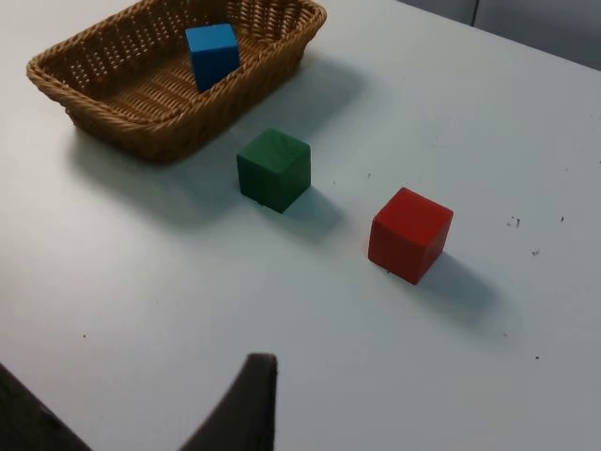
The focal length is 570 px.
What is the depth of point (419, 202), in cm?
47.6
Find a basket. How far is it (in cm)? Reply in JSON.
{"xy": [142, 132], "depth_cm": 51.3}
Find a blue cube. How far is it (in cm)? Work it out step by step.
Pixel: (213, 55)
Edge pixels: (190, 61), (238, 50)
Apparent size = √((238 − 190)² + (61 − 50)²) = 49 px
Physical size ≈ 5.2 cm
Distance = focal length × physical size / apparent size = 570 × 5.2 / 49 = 60.5 cm
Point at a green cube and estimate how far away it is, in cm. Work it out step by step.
Pixel: (274, 169)
Edge pixels: (258, 203), (289, 135)
Apparent size = √((289 − 258)² + (203 − 135)²) = 75 px
Physical size ≈ 6.9 cm
Distance = focal length × physical size / apparent size = 570 × 6.9 / 75 = 52.4 cm
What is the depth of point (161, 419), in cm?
40.6
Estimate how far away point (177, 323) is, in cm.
45.8
